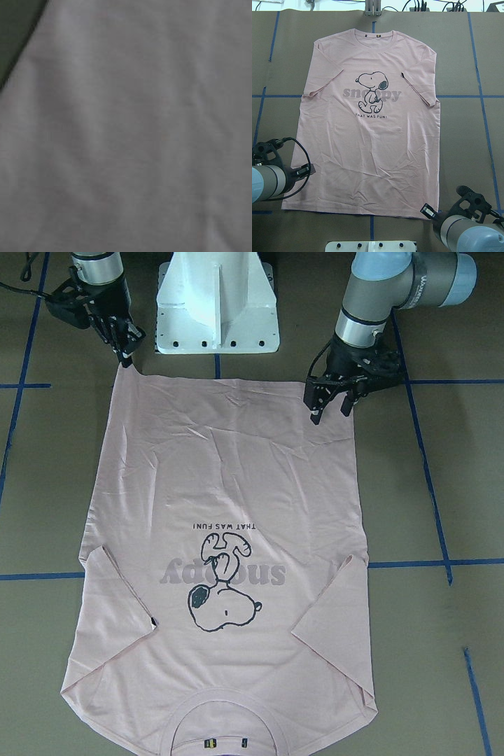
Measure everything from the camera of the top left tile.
Say the depth of the surface at 237,164. Answer in centimetres. Roughly is fine. Digits only. 27
Say the depth of the surface at 174,184. Answer in centimetres. Roughly is fine. Digits only. 25
Say the depth of the surface at 71,251. Answer in centimetres. Roughly is fine. Digits only. 23
Say the depth of the surface at 219,226. Answer in centimetres. Roughly is fine. Digits only. 26
Say the depth of the surface at 139,177. Answer in centimetres. Roughly is fine. Digits only. 25
Say the depth of the surface at 81,176. Answer in centimetres. Roughly is fine. Digits only. 24
